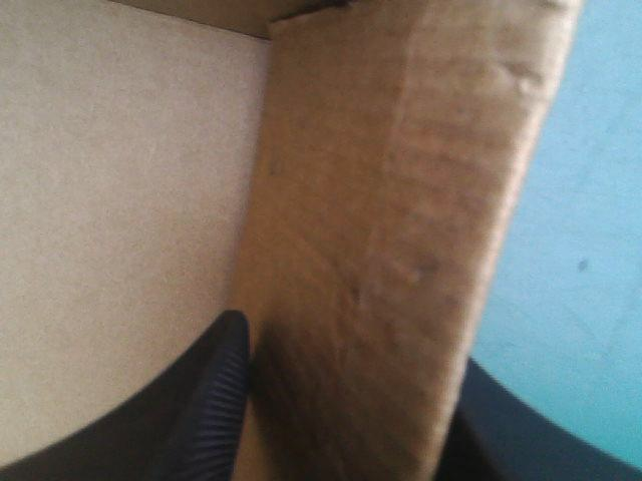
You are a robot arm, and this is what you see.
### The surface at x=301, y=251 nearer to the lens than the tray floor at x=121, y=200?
Yep

